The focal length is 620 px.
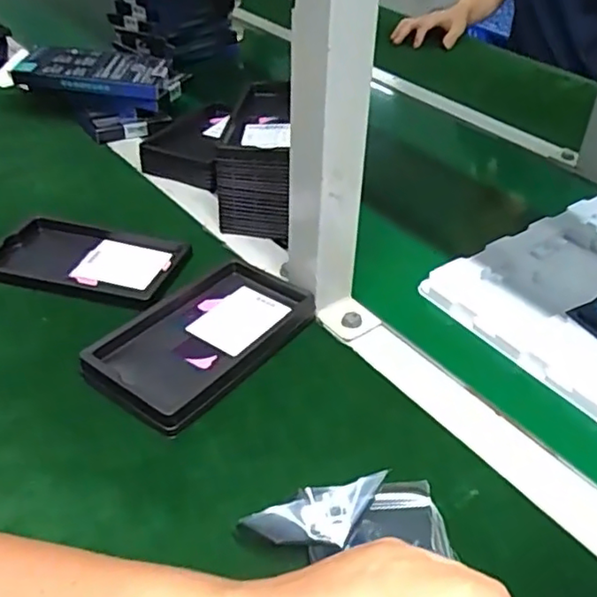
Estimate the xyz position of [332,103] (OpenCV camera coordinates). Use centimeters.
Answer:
(2.5, -13.2, 41.7)

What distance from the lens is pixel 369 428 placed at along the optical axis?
0.423 m

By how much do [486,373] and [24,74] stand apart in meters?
0.640

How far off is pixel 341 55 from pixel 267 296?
0.673ft

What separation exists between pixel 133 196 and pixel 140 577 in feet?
1.546

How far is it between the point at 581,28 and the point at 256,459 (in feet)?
4.566

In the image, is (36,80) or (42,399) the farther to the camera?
(36,80)

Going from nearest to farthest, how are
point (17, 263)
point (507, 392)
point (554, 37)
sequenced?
1. point (507, 392)
2. point (17, 263)
3. point (554, 37)

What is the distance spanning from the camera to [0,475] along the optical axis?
1.290 ft

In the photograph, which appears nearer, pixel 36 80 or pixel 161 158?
pixel 161 158

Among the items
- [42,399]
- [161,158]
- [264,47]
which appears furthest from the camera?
[264,47]

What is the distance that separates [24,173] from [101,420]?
391mm

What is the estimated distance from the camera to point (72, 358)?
47.4 cm

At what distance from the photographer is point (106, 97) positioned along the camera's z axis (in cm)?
78.0

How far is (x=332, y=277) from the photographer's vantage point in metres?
0.508

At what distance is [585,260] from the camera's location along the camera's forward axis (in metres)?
0.601

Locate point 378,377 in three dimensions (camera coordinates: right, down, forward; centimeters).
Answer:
(6.3, 6.1, 47.0)

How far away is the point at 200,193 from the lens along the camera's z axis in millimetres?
688

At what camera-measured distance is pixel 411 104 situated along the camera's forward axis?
90.9 cm

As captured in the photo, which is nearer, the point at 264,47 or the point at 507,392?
the point at 507,392

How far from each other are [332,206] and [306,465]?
18.8cm

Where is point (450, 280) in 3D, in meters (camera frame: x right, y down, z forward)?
(0.140, -0.016, 0.552)

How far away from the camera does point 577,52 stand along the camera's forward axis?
56.60 inches
